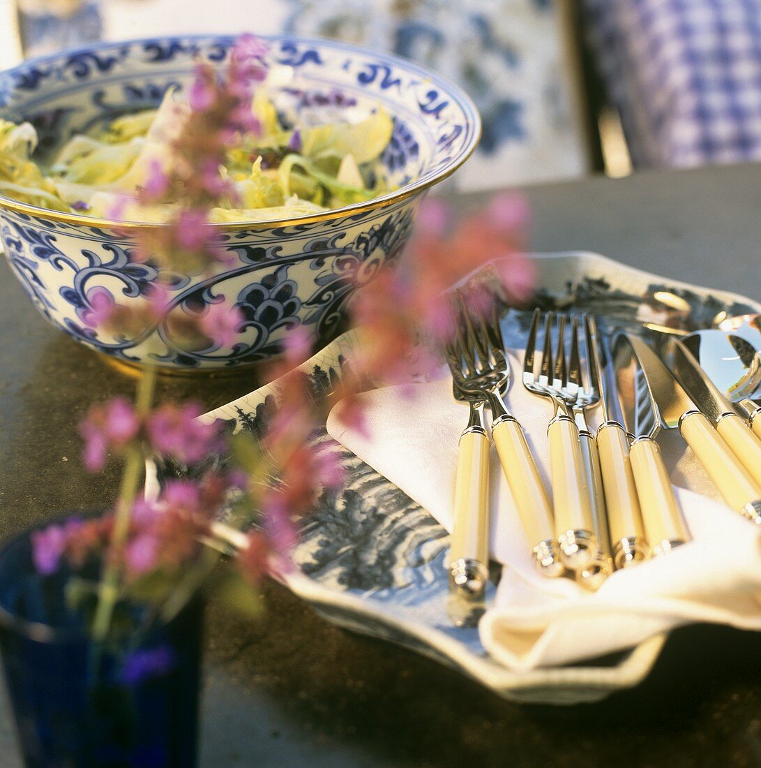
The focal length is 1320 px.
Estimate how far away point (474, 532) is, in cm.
62.5
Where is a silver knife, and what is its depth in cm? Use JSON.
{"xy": [648, 453], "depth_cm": 67.5}
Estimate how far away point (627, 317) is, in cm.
88.9
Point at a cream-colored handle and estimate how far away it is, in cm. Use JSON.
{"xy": [570, 496], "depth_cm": 63.1}
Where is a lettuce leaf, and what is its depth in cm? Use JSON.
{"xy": [349, 139], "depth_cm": 92.5}
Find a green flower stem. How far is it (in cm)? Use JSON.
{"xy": [123, 511], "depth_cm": 50.2}
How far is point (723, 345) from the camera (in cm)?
80.5
